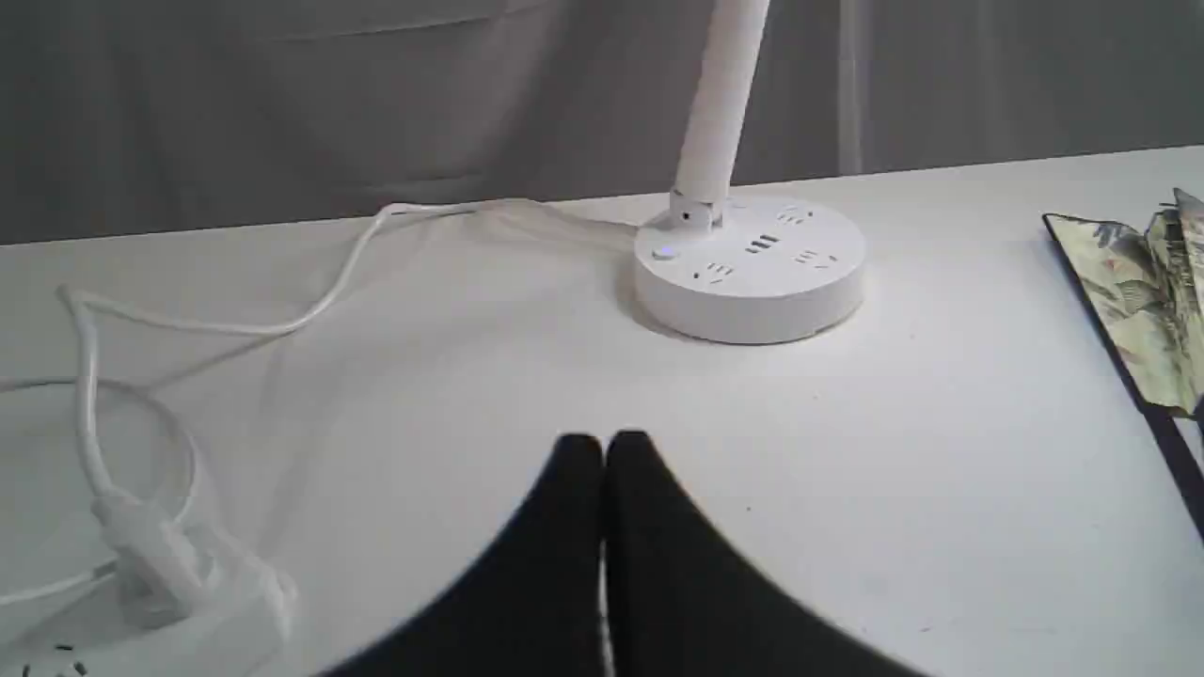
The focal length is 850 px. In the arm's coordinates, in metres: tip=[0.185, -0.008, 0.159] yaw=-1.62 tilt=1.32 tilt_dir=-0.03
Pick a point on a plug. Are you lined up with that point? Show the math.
Plug: pixel (151, 564)
Going straight down, the gripper lands: below the image
Error right in the image ≈ -0.173 m
Error up in the image ≈ 0.118 m
Image right, in the arm's axes = (cos(yaw), sin(yaw)) = (cos(-1.62), sin(-1.62)) = (-0.049, -0.999)
Image up, in the arm's axes = (-sin(yaw), cos(yaw)) = (0.999, -0.049)
Move = error right × image right + error up × image up = -0.173 × (-0.049, -0.999) + 0.118 × (0.999, -0.049) = (0.126, 0.167) m
New position = tip + move = (0.185, -0.008) + (0.126, 0.167) = (0.311, 0.159) m
Distance to move = √(0.126² + 0.167²) = 0.209 m
Lined up (within 0.02 m)? 0.209 ≥ 0.02, so no
